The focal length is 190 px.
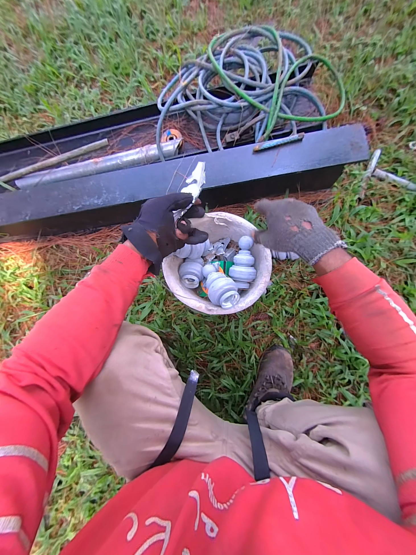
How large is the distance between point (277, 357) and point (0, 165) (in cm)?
124.1

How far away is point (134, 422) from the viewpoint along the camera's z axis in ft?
0.97

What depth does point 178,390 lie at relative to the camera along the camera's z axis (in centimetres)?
35.9

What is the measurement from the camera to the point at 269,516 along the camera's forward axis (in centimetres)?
16.2

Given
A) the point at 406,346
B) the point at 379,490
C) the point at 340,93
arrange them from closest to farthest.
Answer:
the point at 379,490 → the point at 406,346 → the point at 340,93

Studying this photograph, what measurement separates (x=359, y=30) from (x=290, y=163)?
0.76 meters

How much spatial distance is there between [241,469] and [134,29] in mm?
1451

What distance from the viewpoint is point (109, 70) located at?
0.78m

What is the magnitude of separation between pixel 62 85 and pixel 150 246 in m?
1.03

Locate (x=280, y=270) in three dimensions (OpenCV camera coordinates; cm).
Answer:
(24.1, -2.4, 63.1)

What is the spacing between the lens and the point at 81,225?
0.70m

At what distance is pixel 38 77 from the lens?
0.79m

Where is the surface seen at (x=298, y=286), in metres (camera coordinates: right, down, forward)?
(0.294, 0.028, 0.612)

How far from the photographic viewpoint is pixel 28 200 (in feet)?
1.76

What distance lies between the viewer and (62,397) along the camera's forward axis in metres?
0.21

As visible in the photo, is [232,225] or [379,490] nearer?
[379,490]

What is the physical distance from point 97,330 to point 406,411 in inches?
14.80

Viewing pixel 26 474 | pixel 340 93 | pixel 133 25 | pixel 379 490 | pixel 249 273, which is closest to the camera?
pixel 26 474

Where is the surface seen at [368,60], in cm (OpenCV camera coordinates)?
(56.2, -76.0, 66.1)

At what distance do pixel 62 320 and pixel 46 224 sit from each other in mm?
640

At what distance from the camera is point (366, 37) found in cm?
68.1

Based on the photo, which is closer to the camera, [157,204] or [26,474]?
[26,474]

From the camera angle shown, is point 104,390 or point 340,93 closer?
point 104,390
